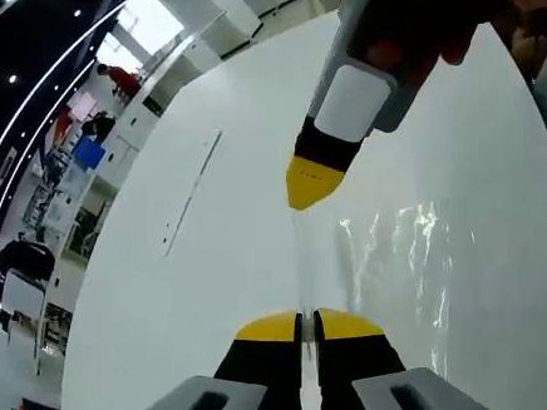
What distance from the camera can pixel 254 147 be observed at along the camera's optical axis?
1.510 ft

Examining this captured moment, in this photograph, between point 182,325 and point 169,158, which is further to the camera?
point 169,158

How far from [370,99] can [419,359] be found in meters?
0.207

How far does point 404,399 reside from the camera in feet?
0.156

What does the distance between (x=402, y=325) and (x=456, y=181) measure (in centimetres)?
14.9

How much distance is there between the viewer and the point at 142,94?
8.154 feet

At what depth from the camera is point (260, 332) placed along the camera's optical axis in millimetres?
89

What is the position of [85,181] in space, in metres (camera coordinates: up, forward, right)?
(0.178, 1.955, -1.724)

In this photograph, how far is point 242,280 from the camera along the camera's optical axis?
0.328m

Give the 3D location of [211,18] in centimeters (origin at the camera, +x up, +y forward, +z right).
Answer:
(287.6, 328.9, -106.0)

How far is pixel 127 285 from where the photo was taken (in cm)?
52.4

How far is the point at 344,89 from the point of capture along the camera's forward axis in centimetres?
7.8

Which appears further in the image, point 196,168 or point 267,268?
point 196,168

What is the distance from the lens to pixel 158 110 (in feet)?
11.009

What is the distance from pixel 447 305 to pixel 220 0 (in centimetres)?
435.7

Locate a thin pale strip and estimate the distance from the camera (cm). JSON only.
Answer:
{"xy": [192, 191], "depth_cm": 51.9}

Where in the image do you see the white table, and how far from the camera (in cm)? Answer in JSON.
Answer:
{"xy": [195, 287], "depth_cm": 37.6}

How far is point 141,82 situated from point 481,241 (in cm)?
473.3

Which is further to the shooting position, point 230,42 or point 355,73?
point 230,42

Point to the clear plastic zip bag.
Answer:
(408, 250)
